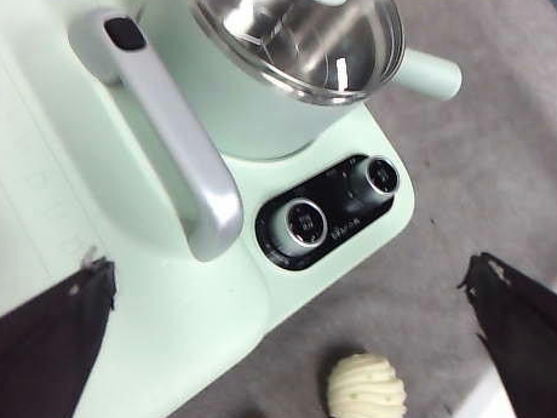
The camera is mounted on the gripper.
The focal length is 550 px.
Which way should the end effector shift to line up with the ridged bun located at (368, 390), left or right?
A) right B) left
A
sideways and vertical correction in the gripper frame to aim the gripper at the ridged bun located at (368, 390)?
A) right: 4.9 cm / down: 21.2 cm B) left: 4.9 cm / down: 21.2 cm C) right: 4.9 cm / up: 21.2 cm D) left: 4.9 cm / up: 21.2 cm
A
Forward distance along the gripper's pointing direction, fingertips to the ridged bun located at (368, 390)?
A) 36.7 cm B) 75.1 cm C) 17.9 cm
C
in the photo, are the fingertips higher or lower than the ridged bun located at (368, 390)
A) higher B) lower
A
